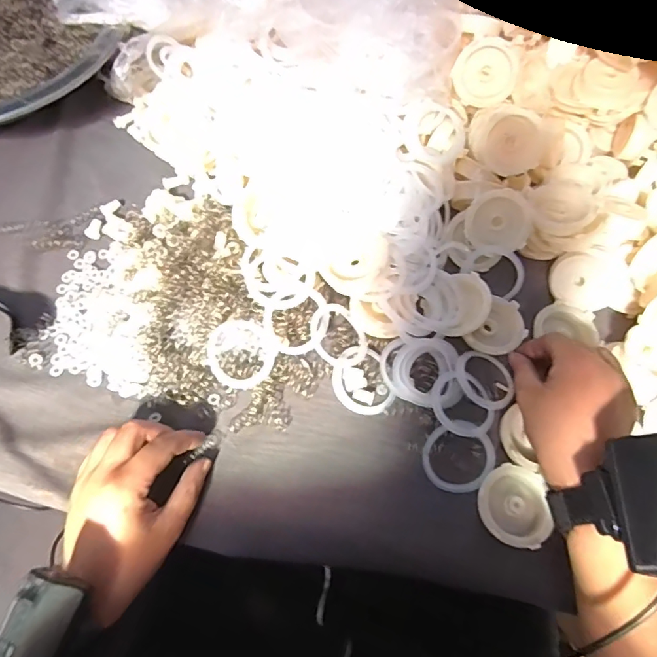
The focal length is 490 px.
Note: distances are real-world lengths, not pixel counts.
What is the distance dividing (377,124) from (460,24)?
0.13 meters

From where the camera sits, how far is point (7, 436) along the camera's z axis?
0.36 m

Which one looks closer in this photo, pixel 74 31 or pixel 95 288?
pixel 95 288

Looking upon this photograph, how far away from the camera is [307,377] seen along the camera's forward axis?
1.260 feet

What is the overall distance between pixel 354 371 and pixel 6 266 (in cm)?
31.0

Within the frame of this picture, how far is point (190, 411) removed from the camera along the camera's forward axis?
37.6 cm

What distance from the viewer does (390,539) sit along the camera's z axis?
1.177 ft

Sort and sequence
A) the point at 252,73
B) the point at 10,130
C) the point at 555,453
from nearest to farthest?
the point at 555,453, the point at 252,73, the point at 10,130

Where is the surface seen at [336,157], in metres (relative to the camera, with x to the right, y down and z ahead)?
(0.007, -0.148, 0.420)

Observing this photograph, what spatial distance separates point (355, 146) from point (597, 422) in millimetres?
285

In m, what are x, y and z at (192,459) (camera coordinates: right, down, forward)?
(-0.100, 0.097, 0.358)

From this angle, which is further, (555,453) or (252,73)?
(252,73)

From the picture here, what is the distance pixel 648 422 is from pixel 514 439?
115 millimetres

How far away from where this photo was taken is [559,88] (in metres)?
0.46

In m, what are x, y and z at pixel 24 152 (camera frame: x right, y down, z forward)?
(-0.292, -0.169, 0.466)

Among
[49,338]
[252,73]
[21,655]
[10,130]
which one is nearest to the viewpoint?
[21,655]

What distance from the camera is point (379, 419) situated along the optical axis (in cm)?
37.7

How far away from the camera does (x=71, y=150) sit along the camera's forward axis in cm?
47.3

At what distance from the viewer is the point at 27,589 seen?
25.1cm

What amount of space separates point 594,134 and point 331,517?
1.502ft

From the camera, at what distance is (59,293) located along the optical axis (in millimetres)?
411

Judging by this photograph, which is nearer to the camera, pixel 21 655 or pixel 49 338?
pixel 21 655

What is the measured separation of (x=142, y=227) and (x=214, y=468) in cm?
22.0
